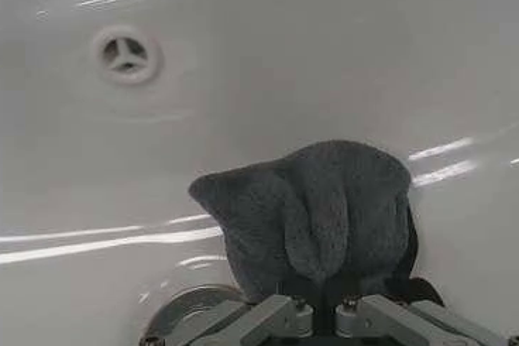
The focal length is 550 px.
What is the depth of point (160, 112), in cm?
24.7
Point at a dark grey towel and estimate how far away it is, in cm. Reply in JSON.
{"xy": [316, 213], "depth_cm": 20.7}
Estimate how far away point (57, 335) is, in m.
0.27
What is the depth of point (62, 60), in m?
0.23
